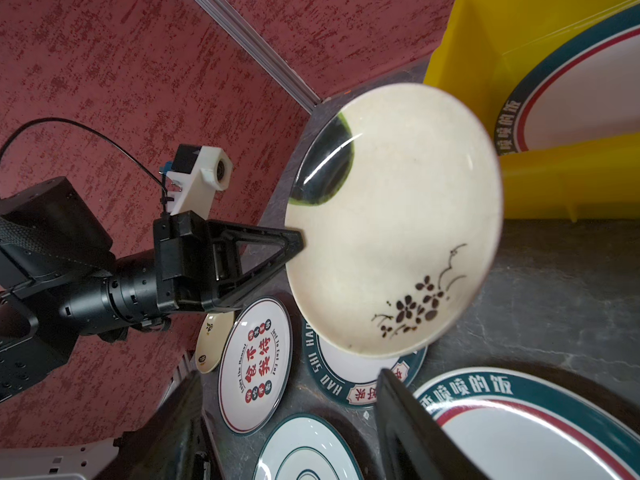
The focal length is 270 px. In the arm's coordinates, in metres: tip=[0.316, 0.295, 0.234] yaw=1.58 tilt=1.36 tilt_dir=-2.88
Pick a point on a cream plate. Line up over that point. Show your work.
Cream plate: at (396, 216)
Spot straight below the gripper: (508, 458)
Gap right in the image ≈ 0.041 m (as if seen from straight overhead; perspective puts the point's pixel left of the landing spot)
Gap up in the image ≈ 0.089 m
Image right, in the arm's axes = (cos(yaw), sin(yaw)) = (cos(1.58), sin(1.58)) = (-0.009, 1.000)
Image up, in the arm's axes = (-sin(yaw), cos(yaw)) = (-1.000, -0.009)
Move = gap right · image right + gap up · image up = 0.041 · (-0.009, 1.000) + 0.089 · (-1.000, -0.009) = (-0.089, 0.040) m
Target = tip + move = (0.316, 0.295) + (-0.089, 0.040) = (0.227, 0.335) m
Length of the move = √((-0.089)² + 0.040²) = 0.098 m
Lined up already (within 0.02 m)? 0.098 ≥ 0.02, so no
